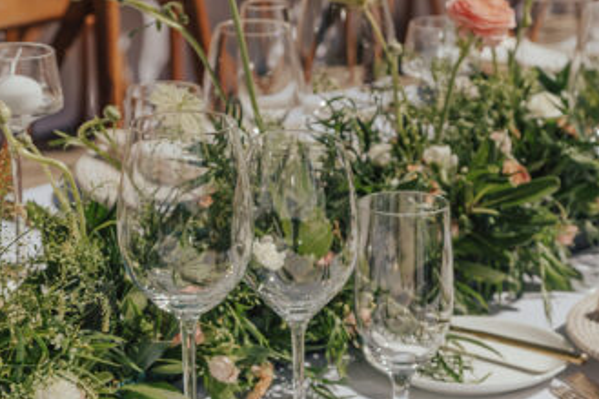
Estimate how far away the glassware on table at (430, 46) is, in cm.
242.2
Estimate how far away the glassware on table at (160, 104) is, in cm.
190.8
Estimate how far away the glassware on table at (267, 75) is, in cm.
215.4
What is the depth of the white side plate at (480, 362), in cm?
177.1
